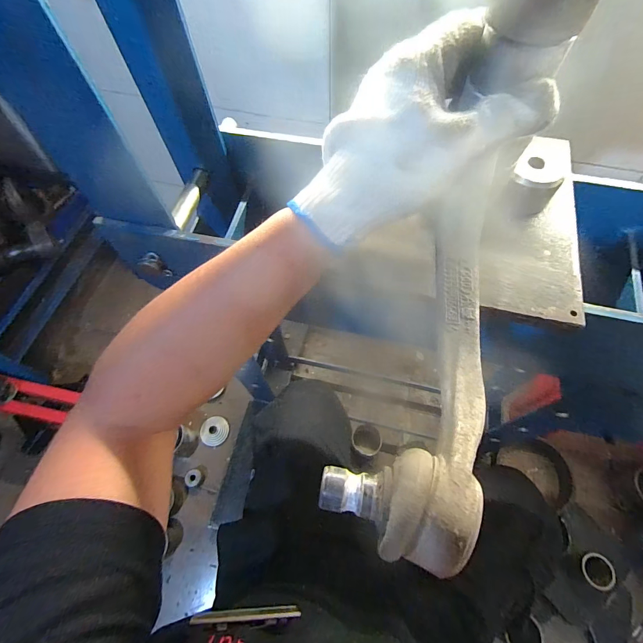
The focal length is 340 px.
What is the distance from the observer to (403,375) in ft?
3.186

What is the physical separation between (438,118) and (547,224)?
6.35 inches

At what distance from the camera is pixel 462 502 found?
0.382 feet

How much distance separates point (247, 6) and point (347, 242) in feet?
2.064

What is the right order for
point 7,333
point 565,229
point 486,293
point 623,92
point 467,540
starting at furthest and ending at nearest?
point 7,333
point 623,92
point 565,229
point 486,293
point 467,540

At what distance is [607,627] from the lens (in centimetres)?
69.1

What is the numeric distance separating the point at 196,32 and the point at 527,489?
3.661 ft

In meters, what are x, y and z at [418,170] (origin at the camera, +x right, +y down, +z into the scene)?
(0.053, -0.082, 0.184)

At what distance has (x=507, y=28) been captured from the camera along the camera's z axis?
0.172 meters

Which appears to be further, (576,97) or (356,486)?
(576,97)

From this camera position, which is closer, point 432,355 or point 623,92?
point 623,92

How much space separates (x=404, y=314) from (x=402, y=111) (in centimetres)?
84.0

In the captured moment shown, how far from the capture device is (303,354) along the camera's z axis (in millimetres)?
1014

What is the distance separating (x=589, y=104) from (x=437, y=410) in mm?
726

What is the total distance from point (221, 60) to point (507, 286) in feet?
2.174

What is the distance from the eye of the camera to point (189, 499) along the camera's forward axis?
0.862 meters

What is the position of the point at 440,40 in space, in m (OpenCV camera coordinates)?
(0.064, -0.149, 0.181)

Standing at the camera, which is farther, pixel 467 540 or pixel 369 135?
pixel 369 135

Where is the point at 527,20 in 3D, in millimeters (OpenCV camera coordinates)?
(101, -148, 168)

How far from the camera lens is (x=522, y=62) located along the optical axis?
181mm

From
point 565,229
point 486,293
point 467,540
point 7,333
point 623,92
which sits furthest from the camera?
point 7,333

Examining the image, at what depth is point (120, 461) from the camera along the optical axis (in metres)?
0.215

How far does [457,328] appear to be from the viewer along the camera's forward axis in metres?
0.169
